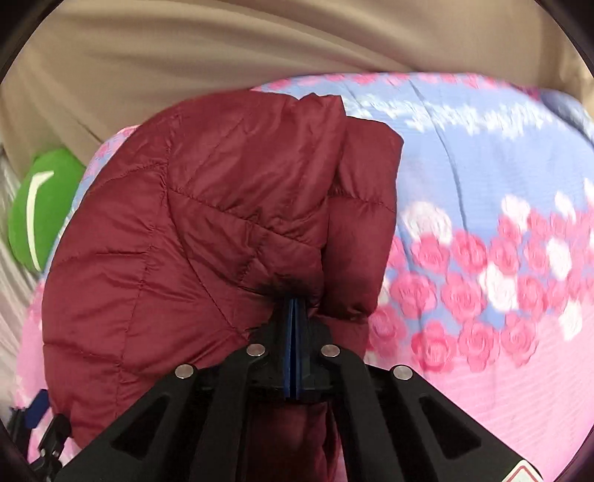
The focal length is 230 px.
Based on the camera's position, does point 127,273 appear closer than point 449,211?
Yes

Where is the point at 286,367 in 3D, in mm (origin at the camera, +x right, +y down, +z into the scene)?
(-4, 40, 71)

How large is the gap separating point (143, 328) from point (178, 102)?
400mm

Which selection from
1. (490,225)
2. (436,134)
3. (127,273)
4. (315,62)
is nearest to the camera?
(127,273)

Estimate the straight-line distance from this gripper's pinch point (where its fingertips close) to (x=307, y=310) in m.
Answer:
0.022

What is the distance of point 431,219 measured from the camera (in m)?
0.147

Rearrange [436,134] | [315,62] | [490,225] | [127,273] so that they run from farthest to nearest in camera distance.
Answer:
[315,62], [436,134], [490,225], [127,273]

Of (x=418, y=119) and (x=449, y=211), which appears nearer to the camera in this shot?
(x=449, y=211)

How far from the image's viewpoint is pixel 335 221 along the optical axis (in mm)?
117

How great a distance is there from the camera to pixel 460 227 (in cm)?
13.9

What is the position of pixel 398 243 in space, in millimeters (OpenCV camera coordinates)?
(69, -4, 146)

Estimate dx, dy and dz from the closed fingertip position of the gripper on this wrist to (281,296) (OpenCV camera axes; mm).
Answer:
(-9, -13, -17)

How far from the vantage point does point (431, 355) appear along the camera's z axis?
0.098 metres

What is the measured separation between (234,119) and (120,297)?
0.395 ft

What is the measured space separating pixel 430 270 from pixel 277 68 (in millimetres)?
340

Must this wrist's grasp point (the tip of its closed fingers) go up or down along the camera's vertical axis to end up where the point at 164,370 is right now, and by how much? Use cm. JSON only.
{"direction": "down", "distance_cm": 2.3}

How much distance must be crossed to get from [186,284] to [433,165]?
0.205 meters

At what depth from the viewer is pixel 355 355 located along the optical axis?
72 millimetres

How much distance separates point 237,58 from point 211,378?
38.0 centimetres

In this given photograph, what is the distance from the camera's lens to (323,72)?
0.273 metres

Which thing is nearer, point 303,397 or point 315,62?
point 303,397

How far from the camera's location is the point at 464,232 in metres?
0.136

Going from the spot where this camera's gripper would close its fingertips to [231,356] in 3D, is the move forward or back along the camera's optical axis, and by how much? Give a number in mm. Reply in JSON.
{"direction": "back", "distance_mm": 58}

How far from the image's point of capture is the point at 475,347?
0.094 m

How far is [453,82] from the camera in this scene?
0.215m

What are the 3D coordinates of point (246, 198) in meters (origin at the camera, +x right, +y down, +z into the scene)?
(-0.024, -0.025, 0.108)

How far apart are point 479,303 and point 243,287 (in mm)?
142
